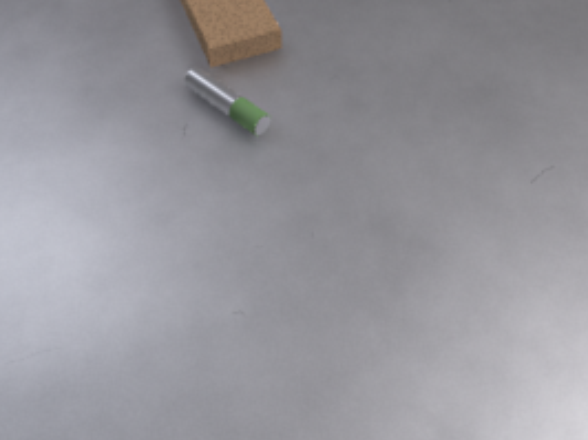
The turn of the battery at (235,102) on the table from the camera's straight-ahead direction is 48 deg.
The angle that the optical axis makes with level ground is 56 deg.
